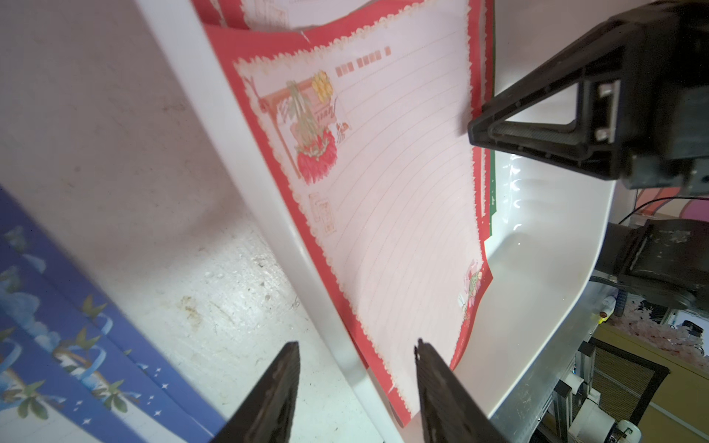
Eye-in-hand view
deeper object, point (399, 56) vs point (65, 158) = point (399, 56)
point (122, 184) camera range (cm) = 9.8
camera-to-point (417, 200) distance (cm) = 16.1
lens-to-point (507, 285) distance (cm) = 24.5
camera range to point (443, 270) (cm) = 20.7
point (65, 158)–point (399, 56) distance (cm) = 14.4
point (521, 141) z distance from camera (cm) = 15.1
d(point (122, 184), point (507, 285)) (cm) = 29.4
